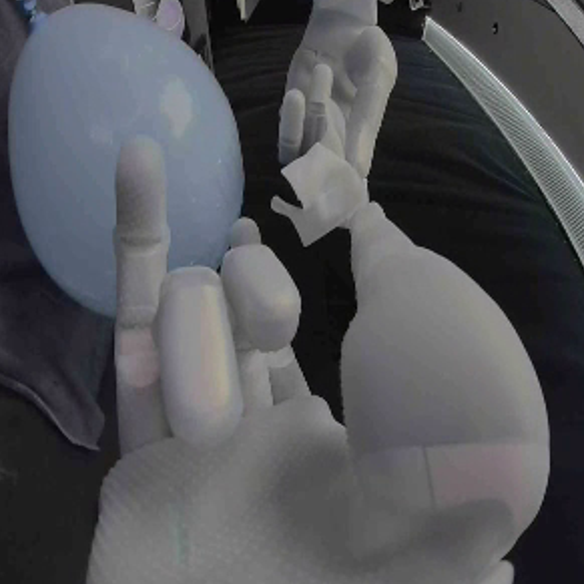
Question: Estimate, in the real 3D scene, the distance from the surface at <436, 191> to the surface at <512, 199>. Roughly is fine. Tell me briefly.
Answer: That's roughly 443 mm.

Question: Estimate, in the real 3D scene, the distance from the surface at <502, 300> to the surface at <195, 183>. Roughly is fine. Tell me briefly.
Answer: That's roughly 989 mm.

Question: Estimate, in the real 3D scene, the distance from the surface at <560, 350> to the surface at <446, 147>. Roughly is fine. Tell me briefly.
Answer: That's roughly 887 mm.

